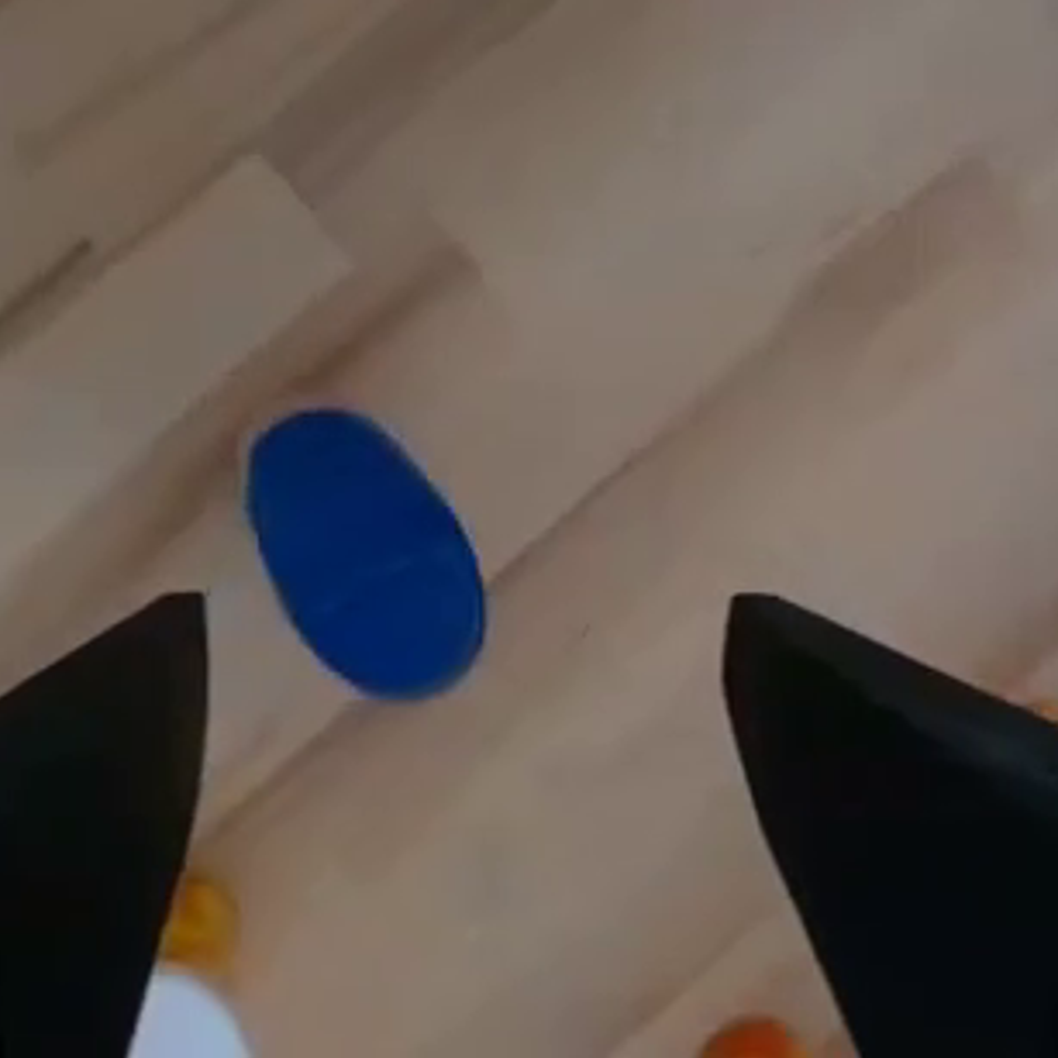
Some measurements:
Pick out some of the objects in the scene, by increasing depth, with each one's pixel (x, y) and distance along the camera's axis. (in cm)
- blue oval object: [363, 556], 22.4 cm
- orange round object: [201, 928], 31.4 cm

